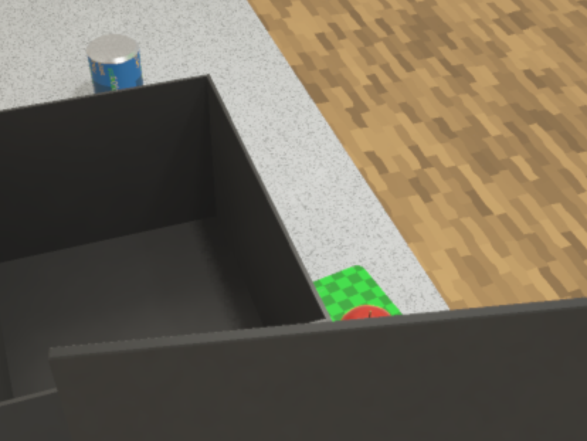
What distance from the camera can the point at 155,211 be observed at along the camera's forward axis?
1.153 m

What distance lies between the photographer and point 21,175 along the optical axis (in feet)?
3.443

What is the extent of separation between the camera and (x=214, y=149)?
1100 mm

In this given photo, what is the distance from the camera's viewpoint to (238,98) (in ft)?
4.593

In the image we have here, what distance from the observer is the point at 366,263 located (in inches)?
44.86

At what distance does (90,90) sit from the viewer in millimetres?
1409

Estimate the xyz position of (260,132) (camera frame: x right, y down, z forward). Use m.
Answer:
(-0.049, -0.130, 1.337)

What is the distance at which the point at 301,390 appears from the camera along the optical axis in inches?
19.23

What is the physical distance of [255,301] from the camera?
41.82 inches

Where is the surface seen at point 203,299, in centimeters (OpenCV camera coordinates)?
(-11.0, 9.7, 108.1)

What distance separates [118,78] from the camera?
129.1 centimetres
